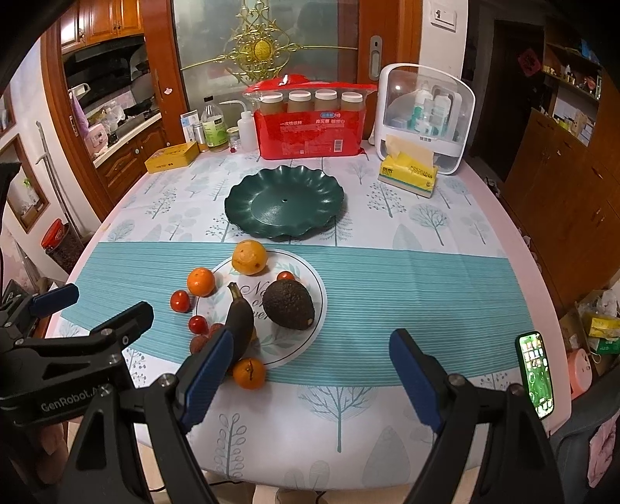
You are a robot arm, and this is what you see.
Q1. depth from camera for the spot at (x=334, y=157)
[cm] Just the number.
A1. 61.8

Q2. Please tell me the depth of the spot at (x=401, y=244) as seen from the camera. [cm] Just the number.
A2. 40.7

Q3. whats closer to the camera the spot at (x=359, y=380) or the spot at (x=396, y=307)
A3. spot at (x=359, y=380)

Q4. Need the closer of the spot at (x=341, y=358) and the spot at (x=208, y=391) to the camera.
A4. spot at (x=208, y=391)

